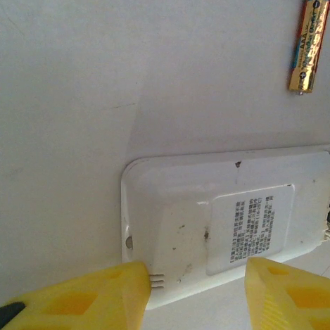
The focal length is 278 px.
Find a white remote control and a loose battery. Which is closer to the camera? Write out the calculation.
White remote control: at (209, 212), depth ≈ 9.2 cm
Loose battery: at (309, 46), depth ≈ 11.2 cm
Depths: 9.2 < 11.2
Closer: white remote control
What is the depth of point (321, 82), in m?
0.131
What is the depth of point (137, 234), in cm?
8.5
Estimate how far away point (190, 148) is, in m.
0.103
